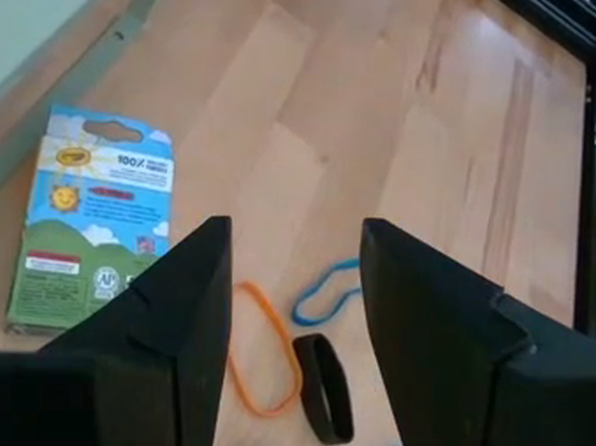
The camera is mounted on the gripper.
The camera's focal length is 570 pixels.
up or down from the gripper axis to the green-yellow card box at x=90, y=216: Down
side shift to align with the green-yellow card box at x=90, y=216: Left: 0.085 m
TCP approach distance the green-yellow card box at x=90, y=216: 0.158 m
